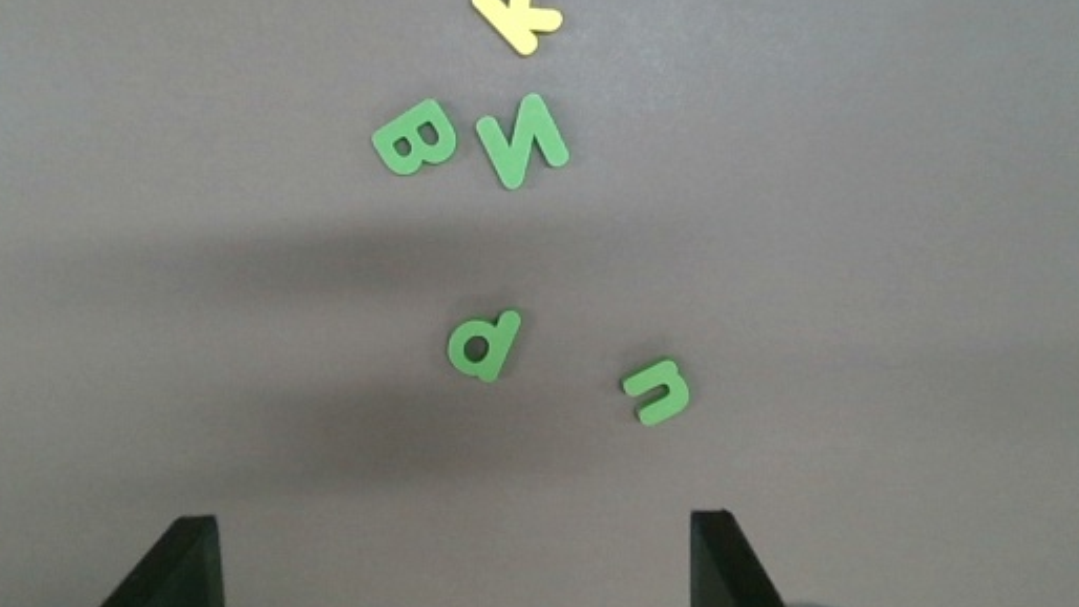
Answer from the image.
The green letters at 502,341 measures 2.4 centimeters across.
